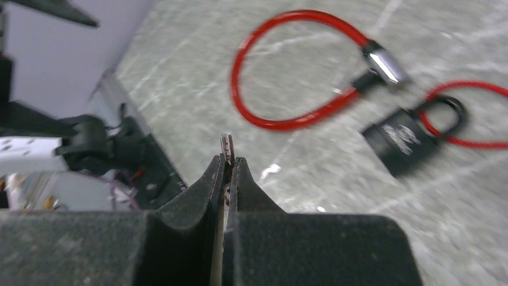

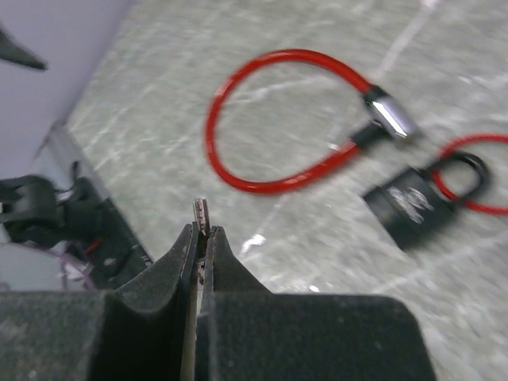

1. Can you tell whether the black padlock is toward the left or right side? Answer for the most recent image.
Right.
